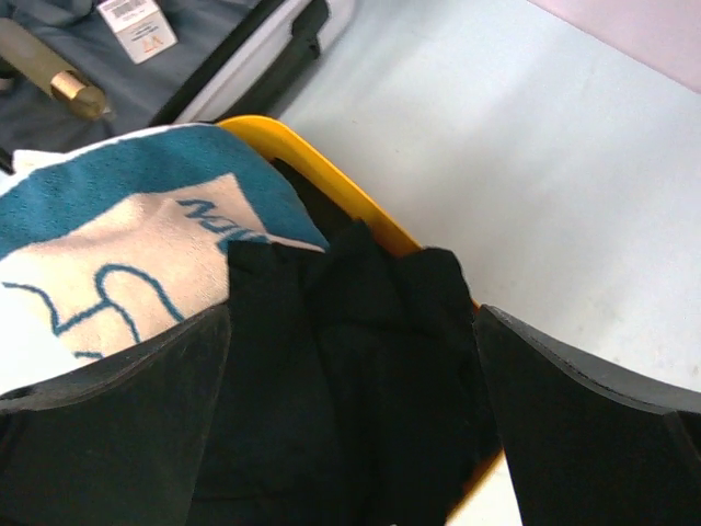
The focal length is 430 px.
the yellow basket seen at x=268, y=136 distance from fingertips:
23.9cm
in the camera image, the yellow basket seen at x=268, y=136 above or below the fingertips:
above
